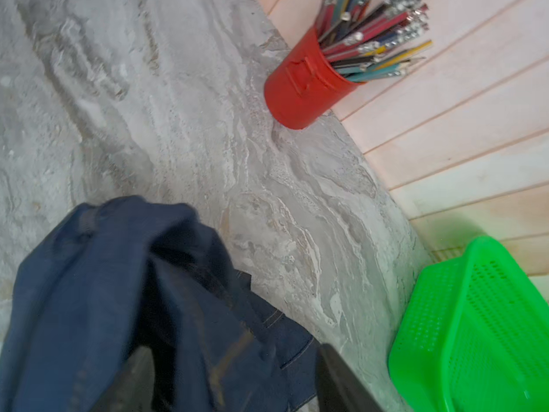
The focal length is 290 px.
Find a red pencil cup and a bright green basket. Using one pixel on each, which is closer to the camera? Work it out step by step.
Red pencil cup: at (304, 87), depth ~ 36.4 cm
Bright green basket: at (493, 374), depth ~ 48.0 cm
Depths: 36.4 < 48.0
Answer: red pencil cup
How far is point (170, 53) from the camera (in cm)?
37.9
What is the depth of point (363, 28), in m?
0.310
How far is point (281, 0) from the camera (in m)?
0.476
